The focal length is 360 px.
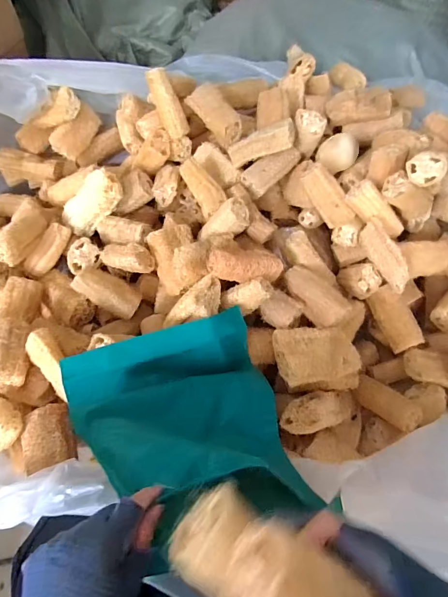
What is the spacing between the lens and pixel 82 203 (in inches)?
26.89

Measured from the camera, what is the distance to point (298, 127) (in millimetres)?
660

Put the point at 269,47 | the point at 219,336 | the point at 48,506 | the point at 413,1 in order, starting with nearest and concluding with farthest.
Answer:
the point at 48,506
the point at 219,336
the point at 269,47
the point at 413,1

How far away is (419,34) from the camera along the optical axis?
1.299 metres

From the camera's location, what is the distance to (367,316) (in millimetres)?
712

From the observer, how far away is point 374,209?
2.033ft

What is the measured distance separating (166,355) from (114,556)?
0.924 feet

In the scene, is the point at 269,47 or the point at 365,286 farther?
the point at 269,47

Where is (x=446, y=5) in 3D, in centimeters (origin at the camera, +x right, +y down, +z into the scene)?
(92.8, -122.4, 149.8)

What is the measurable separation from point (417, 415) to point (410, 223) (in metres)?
0.359

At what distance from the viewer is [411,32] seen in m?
1.285

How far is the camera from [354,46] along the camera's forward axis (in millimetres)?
1246

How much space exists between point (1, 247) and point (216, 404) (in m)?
0.443

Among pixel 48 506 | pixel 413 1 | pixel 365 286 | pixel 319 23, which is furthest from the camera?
pixel 413 1

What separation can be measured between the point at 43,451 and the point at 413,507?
1.615ft

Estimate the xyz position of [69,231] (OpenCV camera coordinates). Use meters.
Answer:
(-0.295, -0.127, 0.688)

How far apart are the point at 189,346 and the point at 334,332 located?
23.3 centimetres

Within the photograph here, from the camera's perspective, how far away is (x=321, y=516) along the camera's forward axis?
0.259 metres

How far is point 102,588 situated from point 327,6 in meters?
1.508

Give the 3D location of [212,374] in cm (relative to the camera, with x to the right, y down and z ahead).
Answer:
(-1.7, 11.2, 52.6)

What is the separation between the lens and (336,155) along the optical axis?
654 millimetres

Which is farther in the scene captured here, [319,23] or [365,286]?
[319,23]

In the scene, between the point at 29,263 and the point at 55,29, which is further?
the point at 55,29
